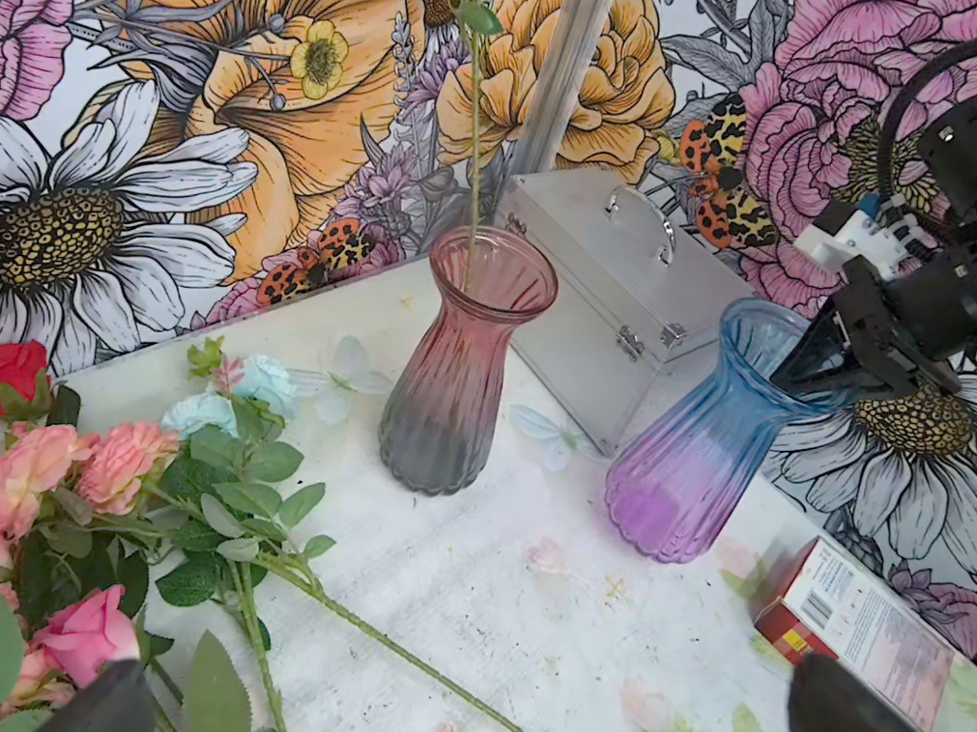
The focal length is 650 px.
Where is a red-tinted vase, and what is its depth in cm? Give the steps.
Location: (495, 278)
Endpoints: (404, 485), (510, 233)
Span in pixels = sqrt((510 - 404)**2 + (485 - 233)**2) = 273 px
Actual span ~ 22.7 cm
Distance from the camera = focal length * actual span / span in pixels = 650 * 22.7 / 273 = 54.0 cm
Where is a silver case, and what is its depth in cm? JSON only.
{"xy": [617, 351], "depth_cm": 64.0}
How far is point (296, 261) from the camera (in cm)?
72.3
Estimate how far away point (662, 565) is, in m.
0.60
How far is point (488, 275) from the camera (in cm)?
50.7
